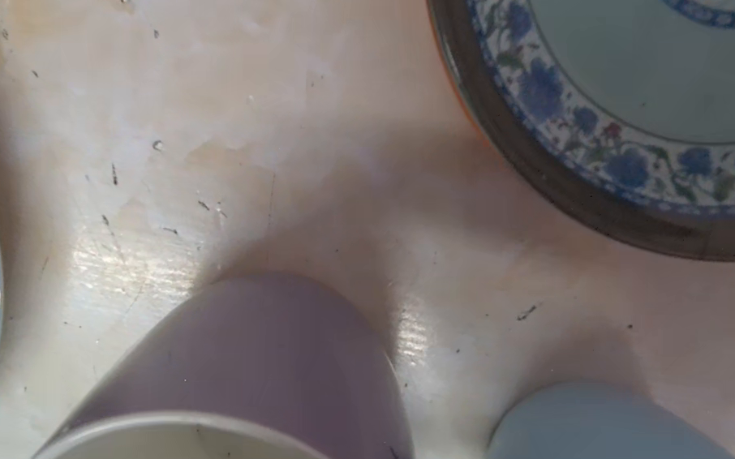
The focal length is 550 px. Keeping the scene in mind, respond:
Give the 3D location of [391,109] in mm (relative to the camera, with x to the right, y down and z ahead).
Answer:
(6, -33, 162)

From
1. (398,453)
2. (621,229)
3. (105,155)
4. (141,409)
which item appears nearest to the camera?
(141,409)

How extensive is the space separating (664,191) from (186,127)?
5.23 inches

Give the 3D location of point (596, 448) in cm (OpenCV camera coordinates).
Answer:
(5.8, 5.3, 14.3)

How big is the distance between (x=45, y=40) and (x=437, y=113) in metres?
0.12

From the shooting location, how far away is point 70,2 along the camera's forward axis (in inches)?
6.07

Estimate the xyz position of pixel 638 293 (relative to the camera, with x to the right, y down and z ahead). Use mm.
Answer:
(82, 19, 175)

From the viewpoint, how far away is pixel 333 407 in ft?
0.36

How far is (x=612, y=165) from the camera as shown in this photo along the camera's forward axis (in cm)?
14.6

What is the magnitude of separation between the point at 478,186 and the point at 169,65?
97mm

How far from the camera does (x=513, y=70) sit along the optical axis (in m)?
0.14

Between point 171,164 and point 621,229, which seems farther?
point 171,164

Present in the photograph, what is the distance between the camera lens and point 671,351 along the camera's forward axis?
18.0cm

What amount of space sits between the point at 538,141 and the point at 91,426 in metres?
0.12

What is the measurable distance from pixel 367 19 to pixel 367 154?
0.116 ft

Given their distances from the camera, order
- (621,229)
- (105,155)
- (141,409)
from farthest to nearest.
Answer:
(105,155) > (621,229) > (141,409)

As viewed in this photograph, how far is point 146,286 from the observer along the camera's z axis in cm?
17.5

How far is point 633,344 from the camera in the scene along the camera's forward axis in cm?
17.9

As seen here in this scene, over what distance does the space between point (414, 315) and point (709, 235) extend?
82 mm

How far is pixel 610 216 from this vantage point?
0.468ft

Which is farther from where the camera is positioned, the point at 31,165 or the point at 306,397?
the point at 31,165

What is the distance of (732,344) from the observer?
17.9 centimetres

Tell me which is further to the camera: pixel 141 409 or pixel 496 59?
pixel 496 59
